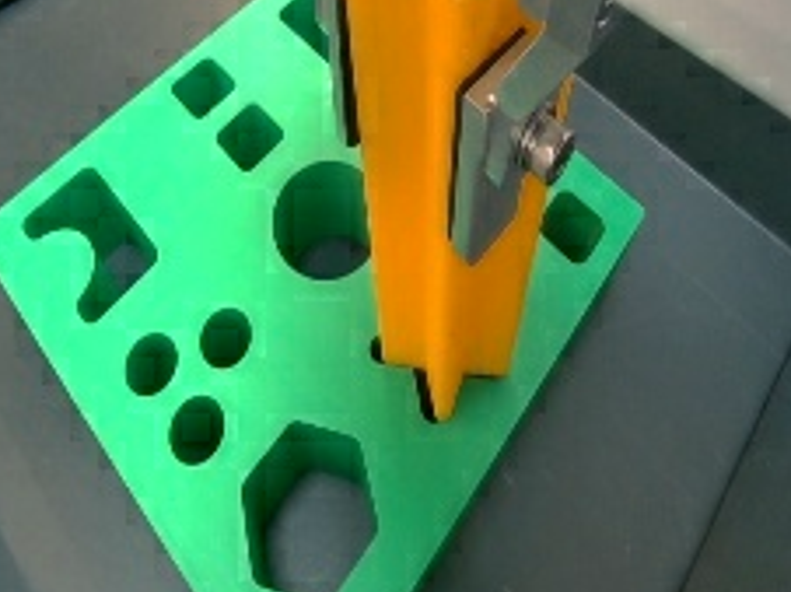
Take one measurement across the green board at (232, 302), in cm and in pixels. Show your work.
Real size ~ 23.4 cm
Edges: (46, 175), (485, 475)
Size in the image = sqrt((485 - 46)**2 + (475 - 175)**2) = 532 px
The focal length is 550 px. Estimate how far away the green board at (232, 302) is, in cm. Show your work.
Distance from the camera = focal length * real size / size in the image = 550 * 23.4 / 532 = 24.2 cm
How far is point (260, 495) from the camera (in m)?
0.231
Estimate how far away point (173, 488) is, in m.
0.210
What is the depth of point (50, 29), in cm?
38.1
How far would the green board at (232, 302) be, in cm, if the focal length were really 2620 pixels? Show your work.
Distance from the camera = focal length * real size / size in the image = 2620 * 23.4 / 532 = 115.2 cm
